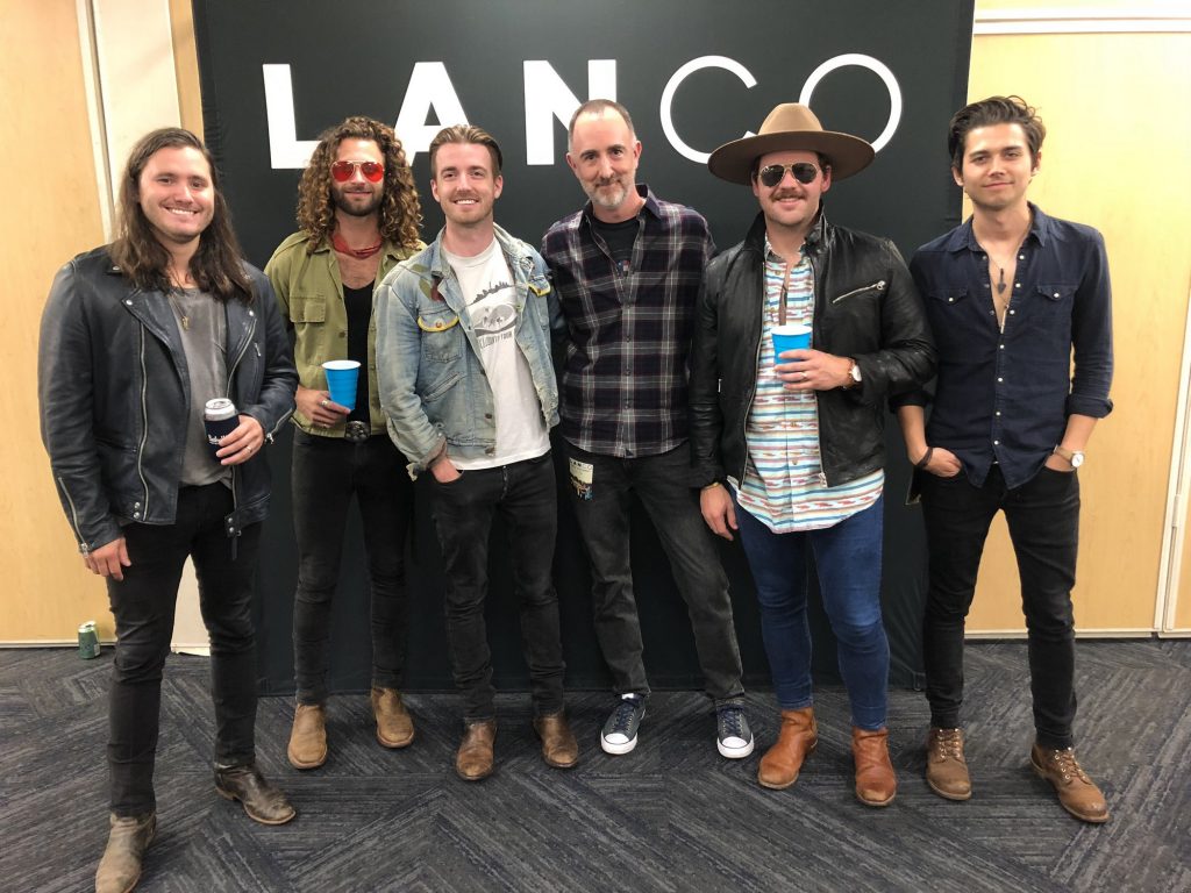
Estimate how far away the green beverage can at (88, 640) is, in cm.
350.6
